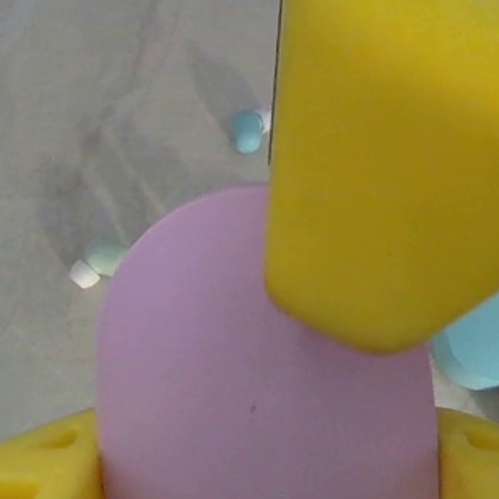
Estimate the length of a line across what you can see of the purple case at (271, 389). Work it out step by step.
Physical size ≈ 3.8 cm
Edge pixels: (96, 389), (431, 389)
Apparent size = 431 − 96 = 335 px
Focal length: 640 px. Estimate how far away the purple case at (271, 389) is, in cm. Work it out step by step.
Depth = focal length × physical size ÷ apparent size = 640 × 3.8 ÷ 335 = 7.3 cm
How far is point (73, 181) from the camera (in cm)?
29.8
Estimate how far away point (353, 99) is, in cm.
4.6
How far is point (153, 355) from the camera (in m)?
0.070
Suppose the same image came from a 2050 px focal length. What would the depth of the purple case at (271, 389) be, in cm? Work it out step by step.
Depth = focal length × physical size ÷ apparent size = 2050 × 3.8 ÷ 335 = 23.3 cm
